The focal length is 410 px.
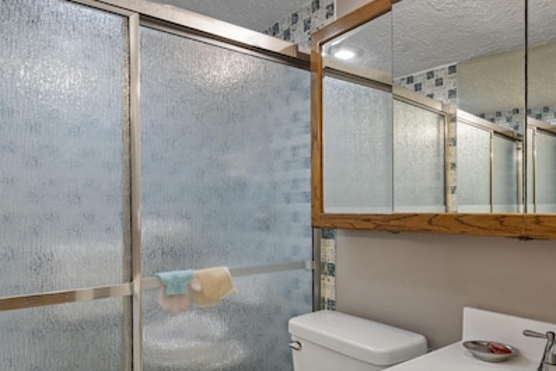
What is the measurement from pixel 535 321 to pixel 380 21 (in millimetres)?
1102

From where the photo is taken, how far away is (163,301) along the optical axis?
1362mm

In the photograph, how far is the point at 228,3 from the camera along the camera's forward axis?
6.92ft

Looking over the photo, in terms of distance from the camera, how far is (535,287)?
1016 mm

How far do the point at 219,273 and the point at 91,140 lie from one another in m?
0.59

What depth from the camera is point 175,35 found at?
146 cm

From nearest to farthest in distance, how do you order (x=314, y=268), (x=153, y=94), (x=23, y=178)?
(x=23, y=178)
(x=153, y=94)
(x=314, y=268)

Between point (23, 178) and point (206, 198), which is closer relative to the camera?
point (23, 178)

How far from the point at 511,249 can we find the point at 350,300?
0.69 metres

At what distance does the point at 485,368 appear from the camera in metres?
0.96

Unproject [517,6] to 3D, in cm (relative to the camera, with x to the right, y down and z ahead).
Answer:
(63, -47, 105)

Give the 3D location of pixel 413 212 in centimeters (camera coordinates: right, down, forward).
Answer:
(44, 9, 127)

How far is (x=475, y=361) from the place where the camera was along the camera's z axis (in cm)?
100

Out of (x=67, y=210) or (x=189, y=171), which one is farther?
(x=189, y=171)

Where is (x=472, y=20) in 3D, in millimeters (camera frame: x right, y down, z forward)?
(568, -476, 1173)

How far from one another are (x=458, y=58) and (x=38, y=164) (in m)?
1.23

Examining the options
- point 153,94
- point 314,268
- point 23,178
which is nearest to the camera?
point 23,178

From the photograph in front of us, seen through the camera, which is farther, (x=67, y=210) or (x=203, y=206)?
(x=203, y=206)

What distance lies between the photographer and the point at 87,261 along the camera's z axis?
124cm

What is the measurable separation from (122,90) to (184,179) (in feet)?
1.08

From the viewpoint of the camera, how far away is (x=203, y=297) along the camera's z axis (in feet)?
4.70

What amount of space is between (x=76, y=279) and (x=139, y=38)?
30.0 inches

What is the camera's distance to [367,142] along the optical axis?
1530 mm
